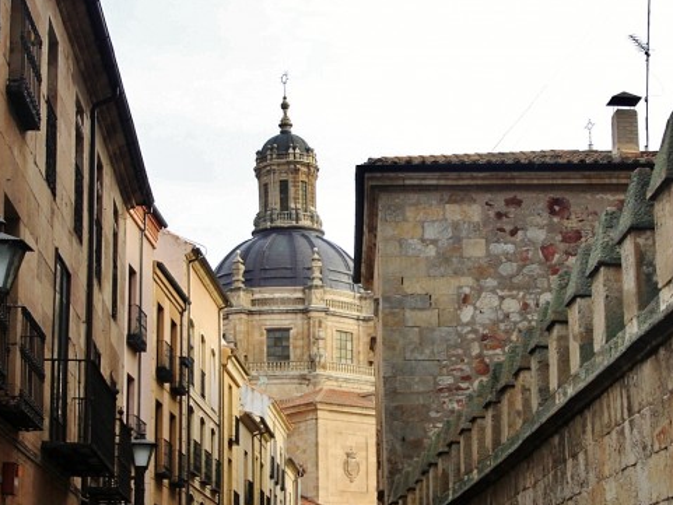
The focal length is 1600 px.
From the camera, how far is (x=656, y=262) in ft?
26.3

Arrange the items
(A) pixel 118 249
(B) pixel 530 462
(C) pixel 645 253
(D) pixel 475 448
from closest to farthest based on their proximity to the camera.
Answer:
(C) pixel 645 253 < (B) pixel 530 462 < (D) pixel 475 448 < (A) pixel 118 249

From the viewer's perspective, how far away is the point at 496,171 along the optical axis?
22722 mm

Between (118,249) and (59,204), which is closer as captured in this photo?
(59,204)

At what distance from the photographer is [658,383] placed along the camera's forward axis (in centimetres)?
803

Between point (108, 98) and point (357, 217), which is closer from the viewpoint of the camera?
point (108, 98)

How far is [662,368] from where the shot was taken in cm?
793

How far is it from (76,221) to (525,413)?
6.95 metres

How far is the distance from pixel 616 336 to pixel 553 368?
71.0 inches

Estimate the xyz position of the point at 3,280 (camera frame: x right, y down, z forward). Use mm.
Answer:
(-1953, 165, 9421)

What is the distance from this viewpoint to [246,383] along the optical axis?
58.3 m

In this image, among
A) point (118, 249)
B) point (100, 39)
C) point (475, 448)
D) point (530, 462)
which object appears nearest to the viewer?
point (530, 462)

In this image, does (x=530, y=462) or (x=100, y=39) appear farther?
(x=100, y=39)

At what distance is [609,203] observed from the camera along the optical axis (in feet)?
74.6

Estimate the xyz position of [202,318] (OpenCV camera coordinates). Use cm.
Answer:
(-369, 181, 4409)

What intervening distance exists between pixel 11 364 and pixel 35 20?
3.57 m

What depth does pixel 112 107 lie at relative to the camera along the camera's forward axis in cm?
1921

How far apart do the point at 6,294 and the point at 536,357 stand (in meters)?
3.72

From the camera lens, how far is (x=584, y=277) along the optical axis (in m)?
9.54

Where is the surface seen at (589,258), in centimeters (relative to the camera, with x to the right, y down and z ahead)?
(147, 3, 928)

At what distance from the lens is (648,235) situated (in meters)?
8.42

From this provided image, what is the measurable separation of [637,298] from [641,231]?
0.35m

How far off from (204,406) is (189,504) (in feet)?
12.3
